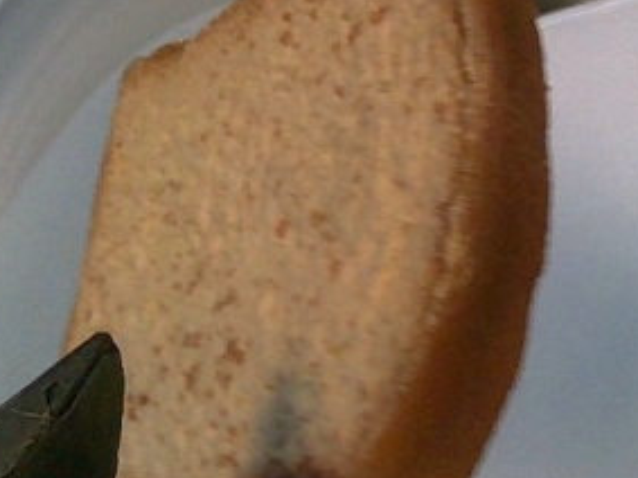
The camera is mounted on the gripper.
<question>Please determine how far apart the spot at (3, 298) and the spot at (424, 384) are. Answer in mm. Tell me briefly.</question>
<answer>The real-world distance between the spot at (3, 298) and the spot at (424, 384) is approximately 195 mm.</answer>
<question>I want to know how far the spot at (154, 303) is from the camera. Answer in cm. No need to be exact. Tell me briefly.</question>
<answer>The estimated depth of the spot at (154, 303) from the camera is 18 cm.</answer>
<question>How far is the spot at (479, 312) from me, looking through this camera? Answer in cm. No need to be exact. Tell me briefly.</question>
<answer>From the viewpoint of this photo, the spot at (479, 312) is 12 cm away.</answer>
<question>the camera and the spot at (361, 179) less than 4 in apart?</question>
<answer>no</answer>
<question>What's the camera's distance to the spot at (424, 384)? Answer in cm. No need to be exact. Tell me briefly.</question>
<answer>Looking through the camera, the spot at (424, 384) is about 12 cm away.</answer>
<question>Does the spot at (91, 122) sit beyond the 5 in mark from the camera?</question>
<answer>yes</answer>
